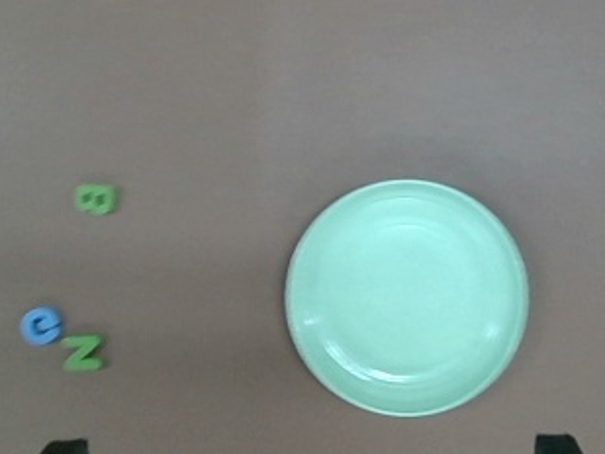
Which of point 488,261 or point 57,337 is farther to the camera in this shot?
point 57,337

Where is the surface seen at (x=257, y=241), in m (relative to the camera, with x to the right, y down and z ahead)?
(-0.038, 0.012, 0.665)

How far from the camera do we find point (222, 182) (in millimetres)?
664

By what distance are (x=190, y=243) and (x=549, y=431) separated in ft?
1.149

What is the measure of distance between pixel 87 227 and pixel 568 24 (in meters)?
0.453

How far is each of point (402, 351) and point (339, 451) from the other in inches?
4.08

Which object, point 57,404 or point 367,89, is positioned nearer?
point 367,89

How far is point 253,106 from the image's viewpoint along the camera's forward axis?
25.83 inches

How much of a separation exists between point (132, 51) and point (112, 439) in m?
0.339

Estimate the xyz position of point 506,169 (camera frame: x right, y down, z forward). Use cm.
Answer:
(17.5, -5.0, 64.0)

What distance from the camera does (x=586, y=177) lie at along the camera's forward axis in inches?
24.94

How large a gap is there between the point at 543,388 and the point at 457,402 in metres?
0.081

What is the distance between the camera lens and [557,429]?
25.66 inches

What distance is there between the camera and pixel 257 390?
674 mm

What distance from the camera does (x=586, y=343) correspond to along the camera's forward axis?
0.644 m

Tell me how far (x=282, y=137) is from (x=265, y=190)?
0.158ft

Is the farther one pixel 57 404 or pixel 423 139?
pixel 57 404

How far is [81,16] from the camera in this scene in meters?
0.665

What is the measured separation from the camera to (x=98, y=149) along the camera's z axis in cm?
67.1

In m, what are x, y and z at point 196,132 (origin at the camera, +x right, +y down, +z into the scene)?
(-0.091, -0.083, 0.662)

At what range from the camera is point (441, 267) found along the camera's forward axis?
0.647 metres
